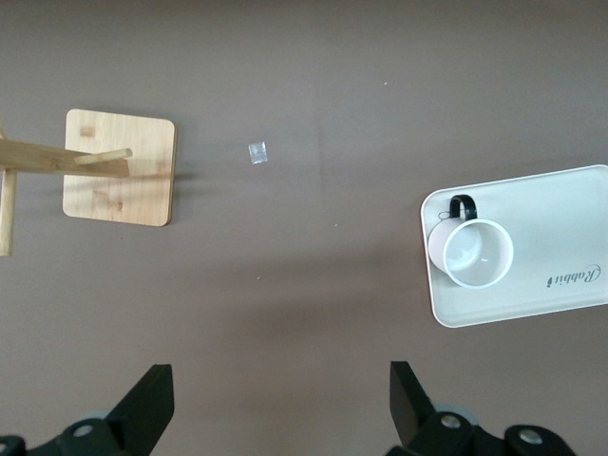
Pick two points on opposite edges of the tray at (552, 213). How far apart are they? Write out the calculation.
Real span: about 21.8 cm
Edges: (510, 179), (532, 314)
Span in the image = sqrt((532 - 510)^2 + (314 - 179)^2) = 137 px
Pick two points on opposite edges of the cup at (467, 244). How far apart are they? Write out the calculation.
Real span: about 10.8 cm
Edges: (443, 221), (501, 277)
Span in the image = sqrt((501 - 443)^2 + (277 - 221)^2) = 81 px
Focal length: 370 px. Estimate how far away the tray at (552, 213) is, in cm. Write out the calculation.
Depth = focal length * real span / span in the image = 370 * 21.8 / 137 = 58.9 cm
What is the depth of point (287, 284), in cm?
57.5
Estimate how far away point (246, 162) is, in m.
0.554
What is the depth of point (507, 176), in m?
0.560
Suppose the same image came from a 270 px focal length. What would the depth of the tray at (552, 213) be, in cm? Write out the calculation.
Depth = focal length * real span / span in the image = 270 * 21.8 / 137 = 43.0 cm
